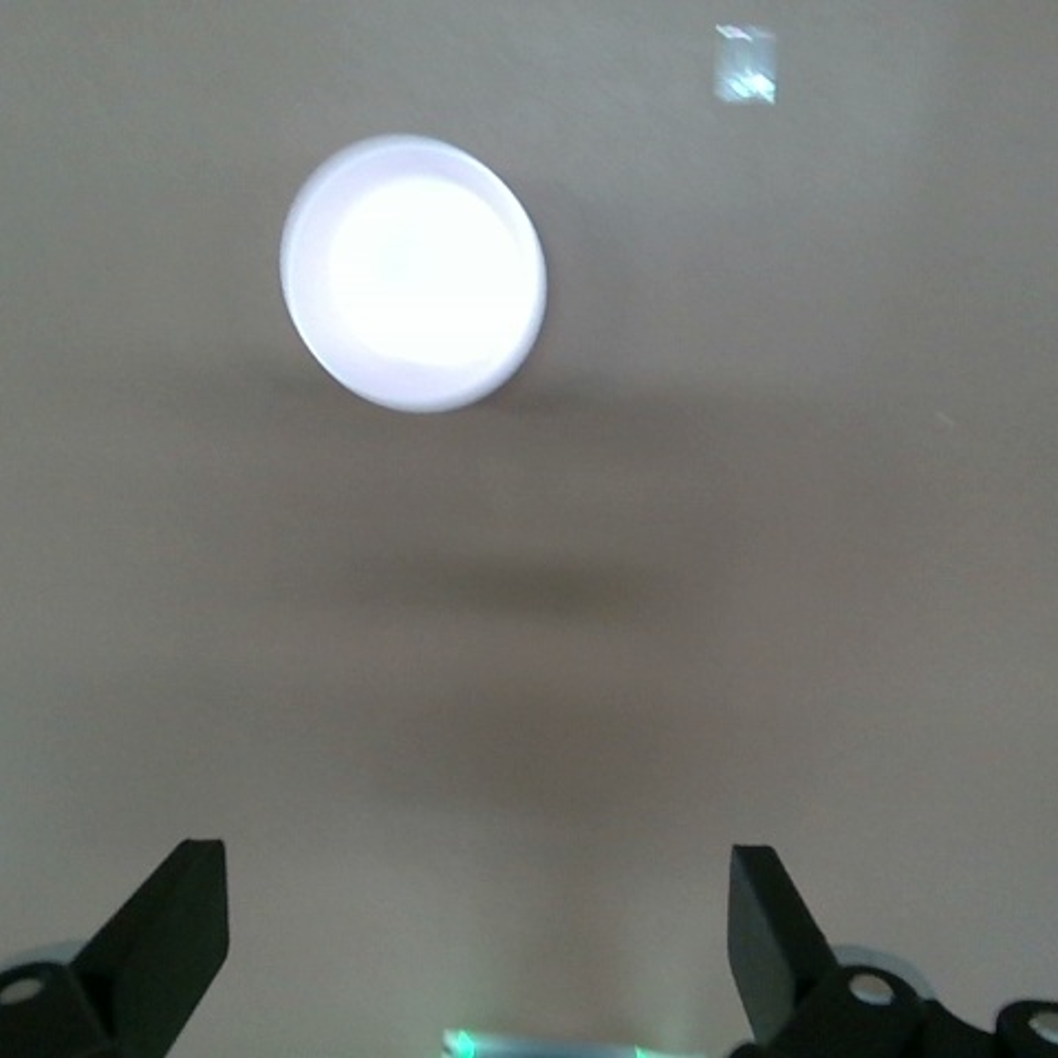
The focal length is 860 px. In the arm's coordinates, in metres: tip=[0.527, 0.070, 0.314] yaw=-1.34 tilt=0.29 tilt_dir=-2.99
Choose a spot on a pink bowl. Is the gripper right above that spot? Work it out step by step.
Pink bowl: pixel (413, 274)
Where the gripper would land: (529, 432)
Gap right in the image ~ -0.057 m
Gap up in the image ~ 0.083 m
Image right, in the arm's axes = (cos(yaw), sin(yaw)) = (cos(-1.34), sin(-1.34)) = (0.229, -0.973)
Image up, in the arm's axes = (-sin(yaw), cos(yaw)) = (0.973, 0.229)
Move = gap right * image right + gap up * image up = -0.057 * (0.229, -0.973) + 0.083 * (0.973, 0.229) = (0.068, 0.074) m
Goal = tip + move = (0.527, 0.070) + (0.068, 0.074) = (0.595, 0.144) m
Distance to move = sqrt(0.068**2 + 0.074**2) = 0.100 m
Lined up (within 0.02 m)? 0.100 >= 0.02, so no
